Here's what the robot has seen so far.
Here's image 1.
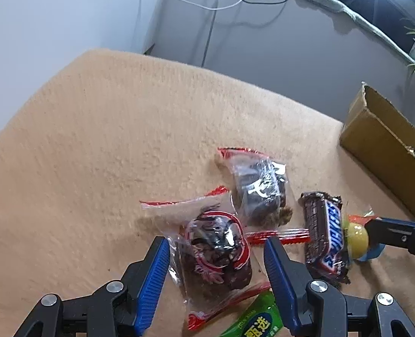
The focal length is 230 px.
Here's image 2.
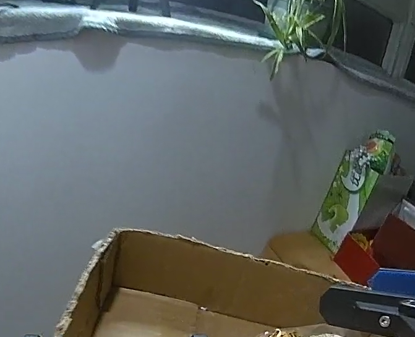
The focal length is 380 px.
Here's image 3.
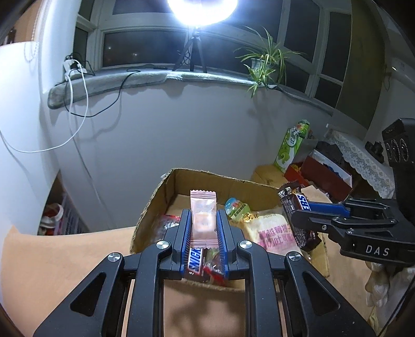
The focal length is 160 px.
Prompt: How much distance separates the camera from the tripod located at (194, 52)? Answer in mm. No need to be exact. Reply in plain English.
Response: The tripod located at (194, 52) appears at a camera distance of 485 millimetres.

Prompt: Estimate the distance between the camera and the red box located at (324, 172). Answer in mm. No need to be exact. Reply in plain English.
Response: The distance from the camera to the red box located at (324, 172) is 648 millimetres.

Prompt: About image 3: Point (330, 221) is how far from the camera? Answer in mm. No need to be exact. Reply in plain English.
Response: The photo places point (330, 221) at a depth of 104 millimetres.

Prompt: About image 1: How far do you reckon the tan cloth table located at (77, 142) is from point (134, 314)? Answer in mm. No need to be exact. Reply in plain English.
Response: Taking depth into account, the tan cloth table located at (77, 142) and point (134, 314) are 137 millimetres apart.

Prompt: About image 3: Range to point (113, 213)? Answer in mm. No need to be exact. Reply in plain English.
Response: From the lens, point (113, 213) is about 698 millimetres away.

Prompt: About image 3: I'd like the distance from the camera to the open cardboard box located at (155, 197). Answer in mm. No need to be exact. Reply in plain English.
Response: The distance from the camera to the open cardboard box located at (155, 197) is 212 millimetres.

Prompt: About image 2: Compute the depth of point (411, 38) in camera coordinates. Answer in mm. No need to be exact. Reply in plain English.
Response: Seen from the camera, point (411, 38) lies at a depth of 1911 millimetres.

